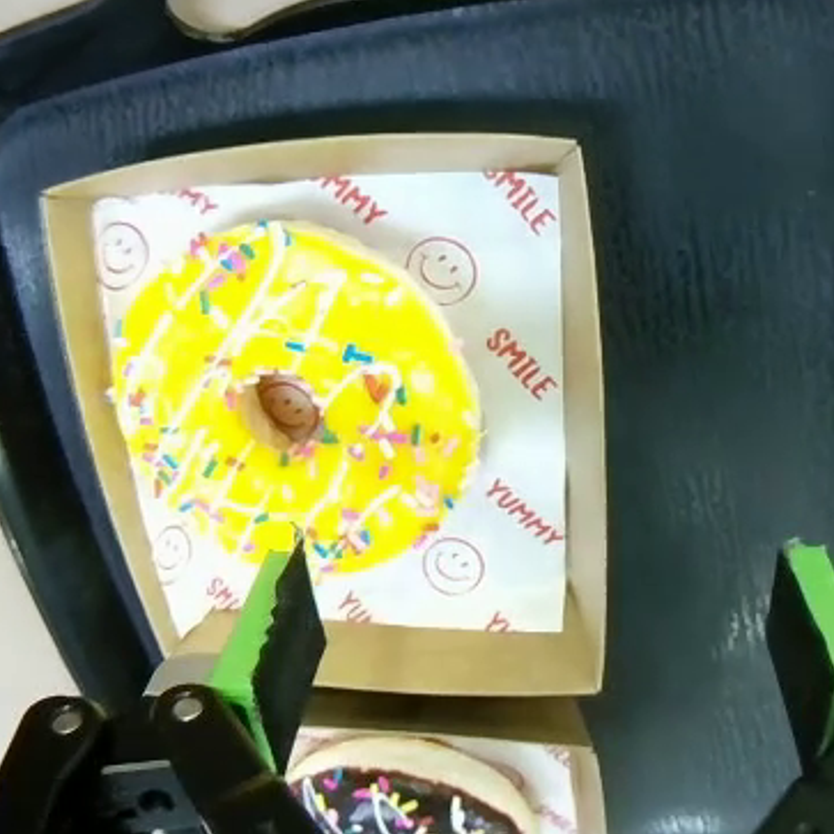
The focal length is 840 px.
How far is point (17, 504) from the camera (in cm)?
23.1
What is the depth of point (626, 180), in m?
0.199
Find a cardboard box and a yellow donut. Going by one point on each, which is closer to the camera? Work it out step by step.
Cardboard box: pixel (371, 658), depth ≈ 22.6 cm
Yellow donut: pixel (283, 313), depth ≈ 18.5 cm
Depths: 18.5 < 22.6
Closer to the camera: yellow donut
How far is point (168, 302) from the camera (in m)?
0.190
